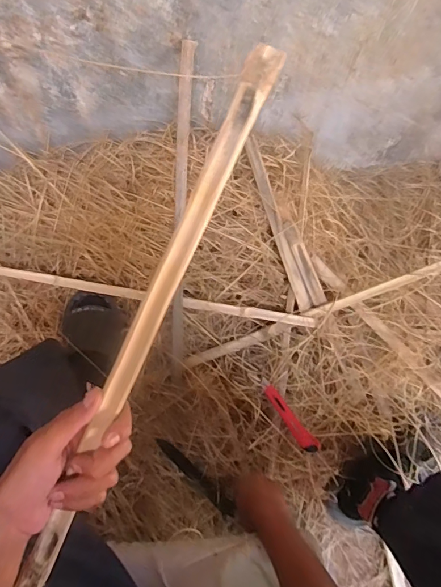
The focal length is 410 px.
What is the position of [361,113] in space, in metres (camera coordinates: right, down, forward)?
(0.337, -0.439, 0.975)

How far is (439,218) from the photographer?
1.109 m

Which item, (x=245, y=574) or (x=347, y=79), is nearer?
(x=245, y=574)

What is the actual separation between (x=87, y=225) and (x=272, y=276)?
41.9cm

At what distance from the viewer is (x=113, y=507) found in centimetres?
79.8

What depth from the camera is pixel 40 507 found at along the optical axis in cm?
36.0

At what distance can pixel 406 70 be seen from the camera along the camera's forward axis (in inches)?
34.24

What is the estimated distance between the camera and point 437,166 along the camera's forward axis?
119.6 cm

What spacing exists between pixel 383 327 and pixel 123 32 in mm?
784

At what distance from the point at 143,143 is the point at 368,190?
2.051ft

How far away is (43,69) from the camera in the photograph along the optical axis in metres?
0.700

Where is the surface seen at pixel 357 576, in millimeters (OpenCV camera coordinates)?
(243, 507, 840)

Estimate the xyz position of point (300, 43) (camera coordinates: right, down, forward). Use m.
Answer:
(0.153, -0.485, 0.753)

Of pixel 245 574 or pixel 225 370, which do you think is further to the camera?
pixel 225 370

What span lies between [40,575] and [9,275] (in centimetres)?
60.9

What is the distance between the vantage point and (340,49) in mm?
788

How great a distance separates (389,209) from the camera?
1.107 meters

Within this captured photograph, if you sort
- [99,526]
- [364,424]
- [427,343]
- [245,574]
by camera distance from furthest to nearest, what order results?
[427,343], [364,424], [99,526], [245,574]

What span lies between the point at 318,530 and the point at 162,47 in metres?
0.968

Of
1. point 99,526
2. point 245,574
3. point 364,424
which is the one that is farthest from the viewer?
point 364,424

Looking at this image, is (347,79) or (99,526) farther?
(347,79)

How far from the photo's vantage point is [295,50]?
2.517 feet

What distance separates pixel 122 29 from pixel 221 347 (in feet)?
2.103
